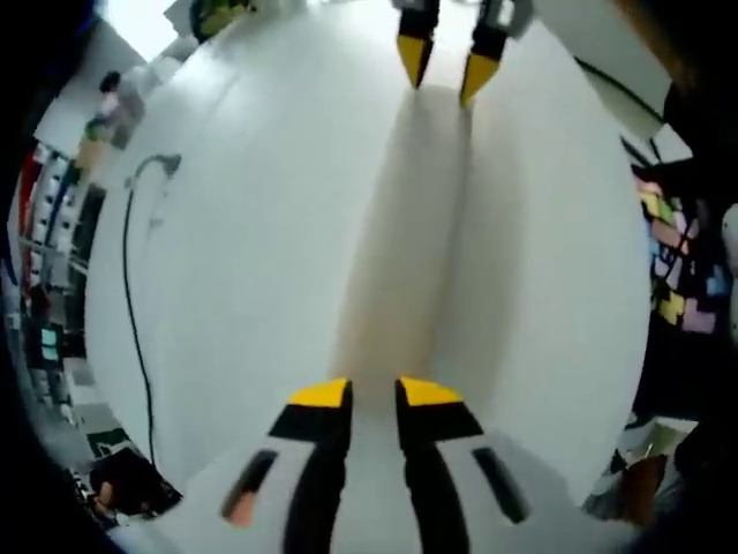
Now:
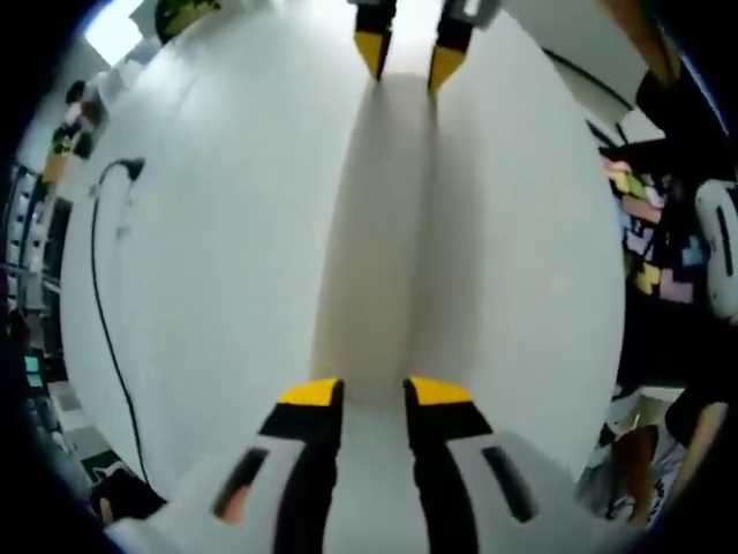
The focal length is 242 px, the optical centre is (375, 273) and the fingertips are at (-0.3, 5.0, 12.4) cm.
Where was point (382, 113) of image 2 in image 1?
[420, 122]
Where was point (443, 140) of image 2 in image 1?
[477, 152]
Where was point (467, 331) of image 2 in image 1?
[494, 344]
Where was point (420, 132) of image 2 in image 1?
[453, 144]
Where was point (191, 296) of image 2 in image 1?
[219, 291]
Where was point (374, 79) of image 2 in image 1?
[413, 86]
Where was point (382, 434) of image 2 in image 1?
[384, 436]
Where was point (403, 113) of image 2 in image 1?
[440, 123]
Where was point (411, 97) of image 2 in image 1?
[445, 108]
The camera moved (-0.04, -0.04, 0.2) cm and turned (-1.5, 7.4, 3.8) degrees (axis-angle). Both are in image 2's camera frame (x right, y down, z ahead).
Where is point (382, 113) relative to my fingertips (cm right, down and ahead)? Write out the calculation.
In image 1: (420, 122)
Lens distortion: too large to triangulate
Depth by eye ≈ 13.3 cm
Right of the camera ≈ 0.4 cm
Down from the camera ≈ -10.4 cm
Offset = (right, down, depth) - fingertips = (0.4, -10.4, 13.3) - (-0.3, 5.0, 12.4) = (0.7, -15.4, 0.9) cm
Is that point where the fingertips would close? no
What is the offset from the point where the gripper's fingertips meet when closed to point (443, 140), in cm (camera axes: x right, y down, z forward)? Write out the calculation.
In image 1: (477, 152)
Lens distortion: too large to triangulate
Depth by eye ≈ 16.5 cm
Right of the camera ≈ 5.3 cm
Down from the camera ≈ -10.5 cm
Offset = (right, down, depth) - fingertips = (5.3, -10.5, 16.5) - (-0.3, 5.0, 12.4) = (5.6, -15.5, 4.1) cm
Is that point where the fingertips would close? no
